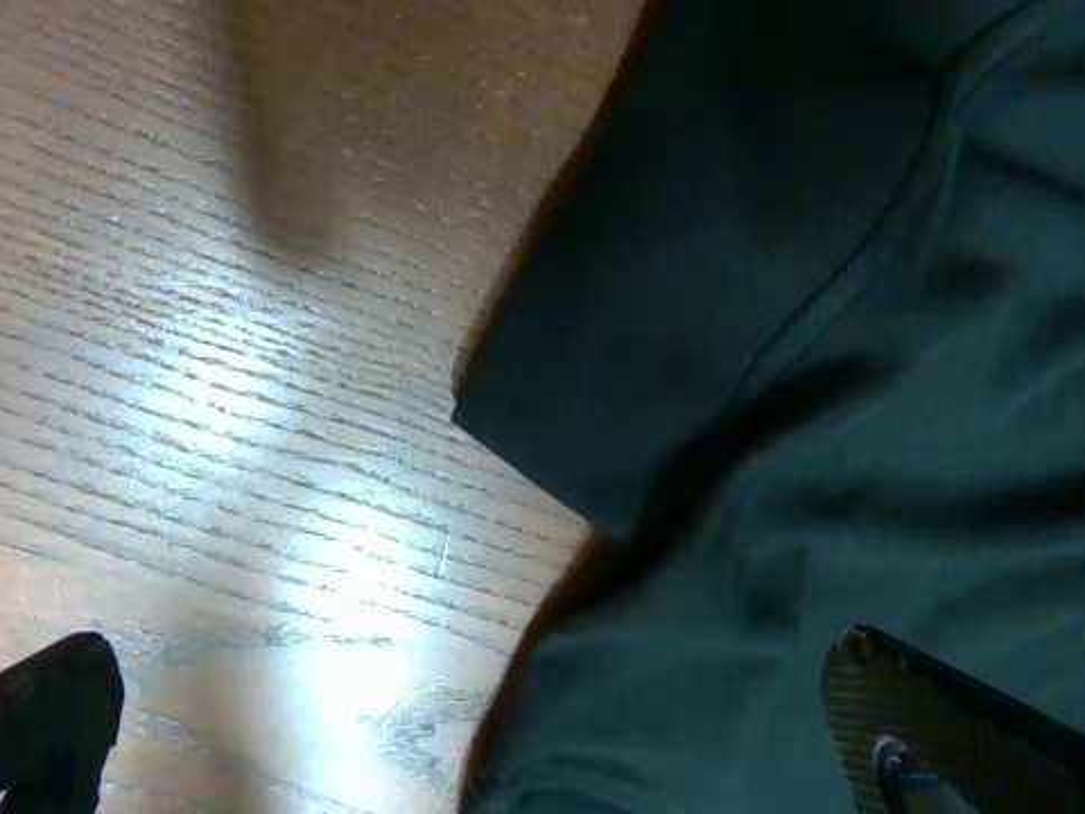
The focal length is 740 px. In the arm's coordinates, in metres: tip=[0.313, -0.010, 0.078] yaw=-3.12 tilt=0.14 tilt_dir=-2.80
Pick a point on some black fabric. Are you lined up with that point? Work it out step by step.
Black fabric: at (875, 340)
Where the gripper would land: (419, 398)
Offset right in the picture ≈ 0.114 m
Offset up in the picture ≈ 0.012 m
Picture right, in the arm's axes = (cos(yaw), sin(yaw)) = (cos(-3.12), sin(-3.12)) = (-1.000, -0.022)
Picture up, in the arm's axes = (-sin(yaw), cos(yaw)) = (0.022, -1.000)
Move = offset right × picture right + offset up × picture up = 0.114 × (-1.000, -0.022) + 0.012 × (0.022, -1.000) = (-0.114, -0.015) m
Target = tip + move = (0.313, -0.010) + (-0.114, -0.015) = (0.199, -0.025) m
Distance to move = √((-0.114)² + (-0.015)²) = 0.115 m
Lined up (within 0.02 m)? 0.115 ≥ 0.02, so no
